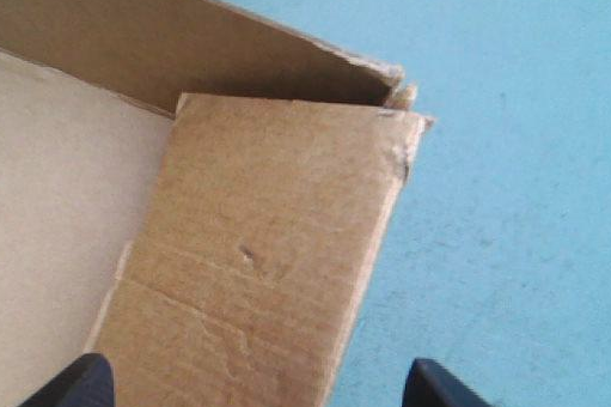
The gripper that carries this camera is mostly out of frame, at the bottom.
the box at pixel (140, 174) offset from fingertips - 52 millimetres to the left, 8 millimetres up and 159 millimetres forward
